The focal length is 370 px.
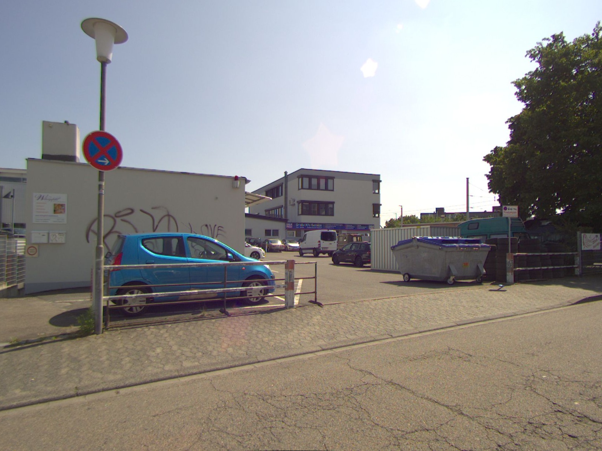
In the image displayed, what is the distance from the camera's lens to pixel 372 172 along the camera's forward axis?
55994 mm

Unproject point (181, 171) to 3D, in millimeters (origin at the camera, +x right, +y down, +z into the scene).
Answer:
(-3700, -1611, 11447)

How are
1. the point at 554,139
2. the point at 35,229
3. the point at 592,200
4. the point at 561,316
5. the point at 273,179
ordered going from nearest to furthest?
the point at 561,316, the point at 35,229, the point at 592,200, the point at 554,139, the point at 273,179

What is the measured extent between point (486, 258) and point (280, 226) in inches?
1521

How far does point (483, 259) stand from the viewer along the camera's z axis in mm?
12686

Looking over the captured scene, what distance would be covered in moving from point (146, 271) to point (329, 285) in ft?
18.2

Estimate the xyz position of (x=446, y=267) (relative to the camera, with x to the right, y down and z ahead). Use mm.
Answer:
(4446, 1240, 11392)

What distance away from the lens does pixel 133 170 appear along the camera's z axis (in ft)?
35.9

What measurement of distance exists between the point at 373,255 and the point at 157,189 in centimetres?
1227

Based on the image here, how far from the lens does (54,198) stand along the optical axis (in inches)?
398

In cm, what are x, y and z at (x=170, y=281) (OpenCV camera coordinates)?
(-241, 99, 677)

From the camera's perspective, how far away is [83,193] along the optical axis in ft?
34.2

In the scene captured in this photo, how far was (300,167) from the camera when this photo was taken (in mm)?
51559

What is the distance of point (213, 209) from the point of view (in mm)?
11804

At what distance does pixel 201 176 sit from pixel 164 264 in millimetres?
5944

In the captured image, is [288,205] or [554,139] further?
[288,205]

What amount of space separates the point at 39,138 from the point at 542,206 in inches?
859

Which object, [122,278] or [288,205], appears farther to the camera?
[288,205]

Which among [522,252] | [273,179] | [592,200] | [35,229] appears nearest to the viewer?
[35,229]

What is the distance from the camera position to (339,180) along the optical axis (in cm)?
5382

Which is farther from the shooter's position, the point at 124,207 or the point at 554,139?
the point at 554,139

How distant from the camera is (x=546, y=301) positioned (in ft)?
29.5

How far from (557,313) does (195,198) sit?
9700 mm
